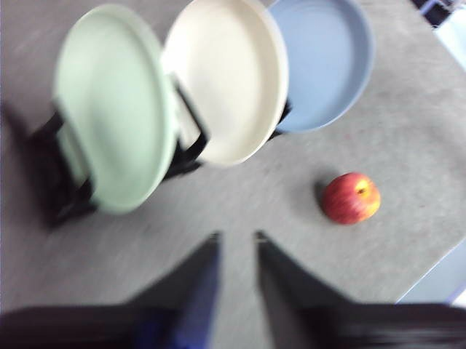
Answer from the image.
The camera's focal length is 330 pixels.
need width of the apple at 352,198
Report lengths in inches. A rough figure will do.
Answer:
3 inches.
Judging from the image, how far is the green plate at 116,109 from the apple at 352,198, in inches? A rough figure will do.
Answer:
13 inches.
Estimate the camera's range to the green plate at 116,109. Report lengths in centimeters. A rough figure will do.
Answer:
35 centimeters.
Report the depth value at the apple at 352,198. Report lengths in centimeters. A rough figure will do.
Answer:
46 centimeters.
